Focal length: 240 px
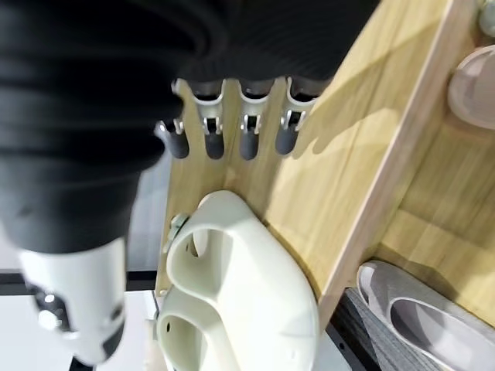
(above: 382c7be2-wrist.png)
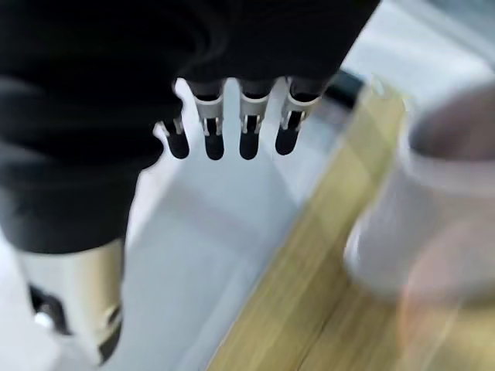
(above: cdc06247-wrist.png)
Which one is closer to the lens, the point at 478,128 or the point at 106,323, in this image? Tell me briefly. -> The point at 106,323 is closest.
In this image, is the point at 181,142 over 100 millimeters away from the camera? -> Yep.
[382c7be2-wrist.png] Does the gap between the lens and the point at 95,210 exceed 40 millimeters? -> Yep.
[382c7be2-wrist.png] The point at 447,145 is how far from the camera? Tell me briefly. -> I'd estimate 365 millimeters.
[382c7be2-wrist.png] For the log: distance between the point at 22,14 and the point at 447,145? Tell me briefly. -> Close to 482 millimeters.
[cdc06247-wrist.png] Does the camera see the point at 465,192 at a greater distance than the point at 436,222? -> Nope.
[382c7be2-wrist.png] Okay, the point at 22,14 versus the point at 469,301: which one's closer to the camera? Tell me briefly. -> I'd say the point at 22,14.
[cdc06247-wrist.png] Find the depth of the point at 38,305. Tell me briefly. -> I'd estimate 65 millimeters.
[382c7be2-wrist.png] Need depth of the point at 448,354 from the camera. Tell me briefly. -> Estimated at 338 millimeters.
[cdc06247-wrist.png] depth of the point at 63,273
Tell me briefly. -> Roughly 61 millimeters from the viewpoint.
